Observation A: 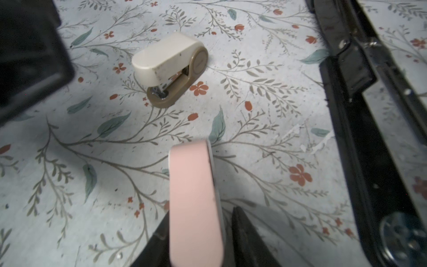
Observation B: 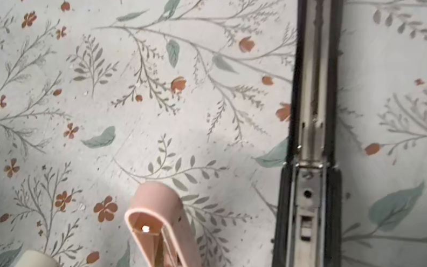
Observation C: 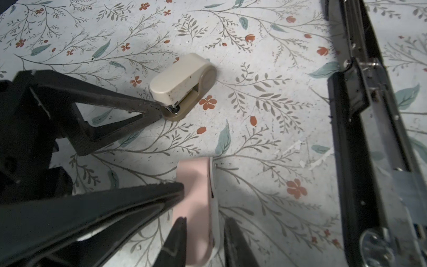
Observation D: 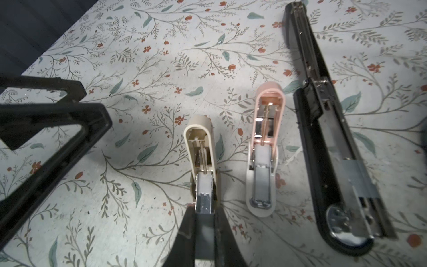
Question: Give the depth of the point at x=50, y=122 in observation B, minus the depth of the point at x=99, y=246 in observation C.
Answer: 18.1 centimeters

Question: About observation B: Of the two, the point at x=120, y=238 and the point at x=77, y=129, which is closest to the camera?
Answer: The point at x=120, y=238

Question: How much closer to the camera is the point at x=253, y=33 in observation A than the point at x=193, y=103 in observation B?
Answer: 7.7 centimeters

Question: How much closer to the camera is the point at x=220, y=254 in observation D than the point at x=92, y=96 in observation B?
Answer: 21.3 centimeters

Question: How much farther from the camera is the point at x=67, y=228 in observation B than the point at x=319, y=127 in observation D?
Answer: 9.1 centimeters

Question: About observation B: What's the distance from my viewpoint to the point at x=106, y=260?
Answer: 22.2 centimeters

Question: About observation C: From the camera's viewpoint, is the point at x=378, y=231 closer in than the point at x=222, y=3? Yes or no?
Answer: Yes

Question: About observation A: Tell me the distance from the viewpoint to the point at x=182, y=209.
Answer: 7.0 centimeters

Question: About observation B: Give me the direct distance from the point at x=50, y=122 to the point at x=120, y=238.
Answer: 11.0 centimeters

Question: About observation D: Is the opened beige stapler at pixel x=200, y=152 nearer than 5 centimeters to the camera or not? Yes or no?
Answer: No

